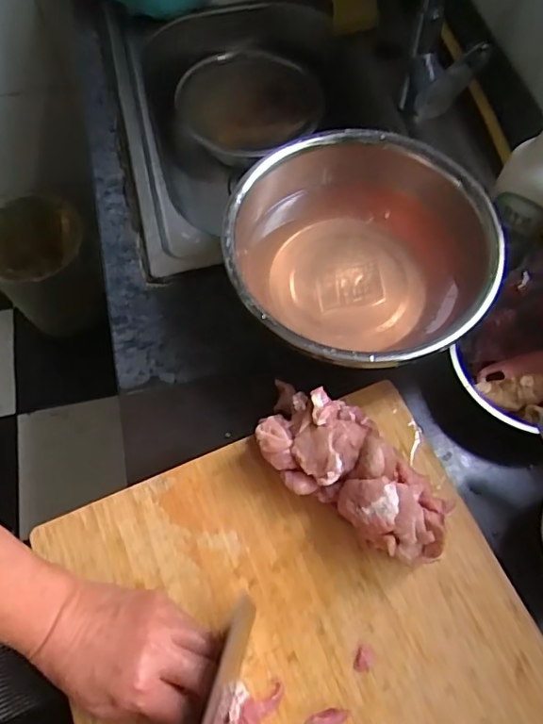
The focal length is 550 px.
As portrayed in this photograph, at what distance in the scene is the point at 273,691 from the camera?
0.411 metres

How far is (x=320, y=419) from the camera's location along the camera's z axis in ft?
1.434

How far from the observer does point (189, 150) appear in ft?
2.826

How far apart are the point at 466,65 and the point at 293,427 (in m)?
0.443

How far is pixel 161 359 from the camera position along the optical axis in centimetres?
55.8

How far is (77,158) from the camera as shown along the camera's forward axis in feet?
3.679

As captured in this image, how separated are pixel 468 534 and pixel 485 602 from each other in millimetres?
53

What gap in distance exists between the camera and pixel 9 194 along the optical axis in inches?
46.46

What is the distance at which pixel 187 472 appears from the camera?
483 mm

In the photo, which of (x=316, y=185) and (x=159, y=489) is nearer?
(x=159, y=489)

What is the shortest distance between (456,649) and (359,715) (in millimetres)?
89

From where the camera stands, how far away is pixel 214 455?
491mm

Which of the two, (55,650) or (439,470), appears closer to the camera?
(55,650)

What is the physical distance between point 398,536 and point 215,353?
0.263 m

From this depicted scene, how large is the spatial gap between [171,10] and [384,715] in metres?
0.888

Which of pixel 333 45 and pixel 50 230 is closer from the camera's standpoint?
pixel 333 45

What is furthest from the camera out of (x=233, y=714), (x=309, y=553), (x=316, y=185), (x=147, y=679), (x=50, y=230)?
(x=50, y=230)

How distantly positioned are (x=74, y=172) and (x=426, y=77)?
0.783 meters

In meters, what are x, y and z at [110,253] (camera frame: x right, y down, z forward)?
(-0.179, -0.122, 0.610)

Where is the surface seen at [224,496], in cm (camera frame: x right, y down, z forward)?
(-4.1, 11.8, 47.9)

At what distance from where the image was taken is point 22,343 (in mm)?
1329

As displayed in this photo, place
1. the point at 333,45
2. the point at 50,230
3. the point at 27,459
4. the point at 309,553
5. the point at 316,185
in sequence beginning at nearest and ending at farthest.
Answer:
the point at 309,553, the point at 316,185, the point at 333,45, the point at 50,230, the point at 27,459

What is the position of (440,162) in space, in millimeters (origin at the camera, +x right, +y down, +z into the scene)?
(163, -193, 528)
